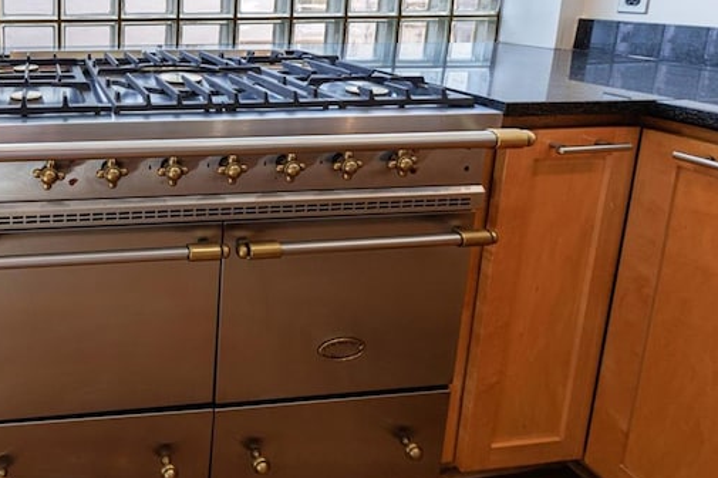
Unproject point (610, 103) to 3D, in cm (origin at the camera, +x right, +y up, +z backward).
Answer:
(43, 23, -153)

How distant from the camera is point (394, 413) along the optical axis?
5.34 ft

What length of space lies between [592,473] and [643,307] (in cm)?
42

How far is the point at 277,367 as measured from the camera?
1512 millimetres

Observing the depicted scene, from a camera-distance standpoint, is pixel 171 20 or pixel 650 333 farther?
pixel 171 20

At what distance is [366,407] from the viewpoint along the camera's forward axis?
1.60m

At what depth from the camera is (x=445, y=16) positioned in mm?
2346

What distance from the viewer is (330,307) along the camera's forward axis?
59.3 inches

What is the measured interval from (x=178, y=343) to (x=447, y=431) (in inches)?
22.6

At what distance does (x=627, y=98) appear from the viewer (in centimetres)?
156

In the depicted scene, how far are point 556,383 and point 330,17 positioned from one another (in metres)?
1.08

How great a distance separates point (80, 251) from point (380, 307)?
52cm

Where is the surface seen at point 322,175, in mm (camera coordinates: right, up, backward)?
(-59, 100, -1402)

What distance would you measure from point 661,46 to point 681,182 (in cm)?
88

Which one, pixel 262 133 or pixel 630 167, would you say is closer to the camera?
pixel 262 133

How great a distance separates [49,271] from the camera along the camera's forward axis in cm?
132

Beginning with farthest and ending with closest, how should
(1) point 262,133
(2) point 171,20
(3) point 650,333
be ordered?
(2) point 171,20
(3) point 650,333
(1) point 262,133

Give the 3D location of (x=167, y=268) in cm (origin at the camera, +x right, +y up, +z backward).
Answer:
(-30, -5, -138)

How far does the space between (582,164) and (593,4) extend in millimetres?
997

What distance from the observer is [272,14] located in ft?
7.12

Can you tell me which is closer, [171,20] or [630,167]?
[630,167]

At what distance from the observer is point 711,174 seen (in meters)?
1.44

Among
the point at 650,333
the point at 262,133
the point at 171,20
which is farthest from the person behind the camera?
the point at 171,20
